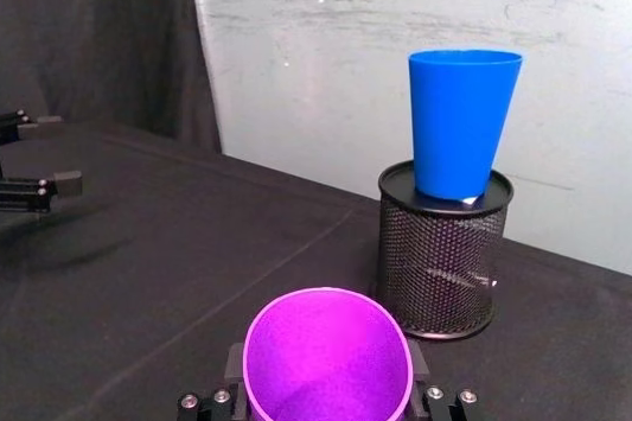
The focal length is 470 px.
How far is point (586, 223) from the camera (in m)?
0.630
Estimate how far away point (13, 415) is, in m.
0.270
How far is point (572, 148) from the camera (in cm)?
60.7
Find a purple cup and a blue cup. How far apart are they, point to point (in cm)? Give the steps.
Purple cup: at (326, 352), depth ≈ 17.1 cm
Blue cup: at (463, 88), depth ≈ 25.0 cm
Gap across the image ≈ 14.2 cm
Depth gap = 25.0 - 17.1 = 7.9 cm
Distance = √(gap across the image² + depth gap²) = √(14.2² + 7.9²) = 16.2 cm
